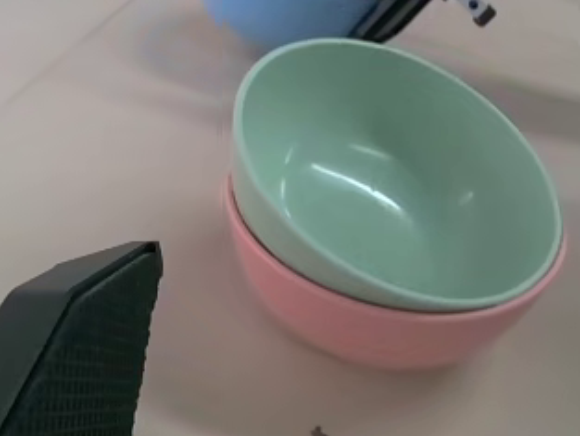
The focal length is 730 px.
Can you tell me whether the spot at pixel [113, 0] or the pink bowl located at [380, 318] is closer to the camera? pink bowl located at [380, 318]
Is the camera closer to the spot at pixel [32, 355] than to the spot at pixel [364, 140]? True or false? true
I'm trying to tell which is farther from the camera, the spot at pixel [399, 351] or the spot at pixel [125, 223]. spot at pixel [125, 223]
Need depth of the spot at pixel [319, 344] from the camera. Answer in centimeters. 27
how far the spot at pixel [319, 344] from the pink bowl located at [380, 318]
Answer in centimeters. 4
What depth would a depth sensor at the camera report for the spot at pixel [0, 201] (centimeters)? 36
